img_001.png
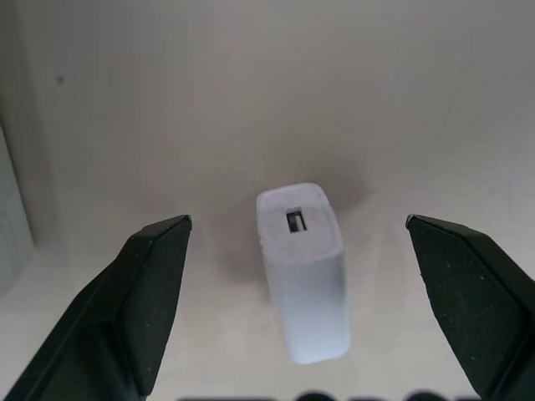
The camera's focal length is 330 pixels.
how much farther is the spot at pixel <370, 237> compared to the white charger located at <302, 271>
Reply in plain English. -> It's 3.4 cm farther away.
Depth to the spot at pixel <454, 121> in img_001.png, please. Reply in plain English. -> Looks like 9.9 cm.
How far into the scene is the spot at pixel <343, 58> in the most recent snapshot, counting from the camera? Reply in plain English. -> It's roughly 8.9 cm from the lens.
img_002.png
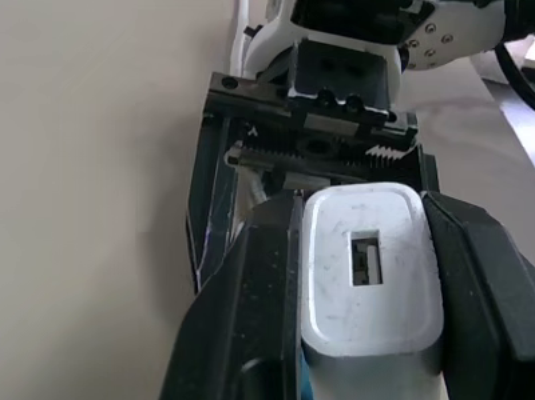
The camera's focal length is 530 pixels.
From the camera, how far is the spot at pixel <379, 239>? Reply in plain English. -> Maybe 8.6 cm.
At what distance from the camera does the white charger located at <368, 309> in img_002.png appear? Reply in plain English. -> It's 7.8 cm away.
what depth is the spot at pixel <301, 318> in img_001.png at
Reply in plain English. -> 9.3 cm, roughly.
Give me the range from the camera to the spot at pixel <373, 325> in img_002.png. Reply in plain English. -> Approximately 7.6 cm.
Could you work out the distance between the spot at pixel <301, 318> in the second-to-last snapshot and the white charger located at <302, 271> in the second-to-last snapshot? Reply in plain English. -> The distance is about 1.7 cm.
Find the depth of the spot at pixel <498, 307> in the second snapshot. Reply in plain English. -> 6.3 cm from the camera.
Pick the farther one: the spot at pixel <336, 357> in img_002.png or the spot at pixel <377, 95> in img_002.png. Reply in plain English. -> The spot at pixel <377, 95> in img_002.png, it's more distant.
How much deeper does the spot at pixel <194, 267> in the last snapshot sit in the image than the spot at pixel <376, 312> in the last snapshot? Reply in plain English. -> Something like 7.4 cm.
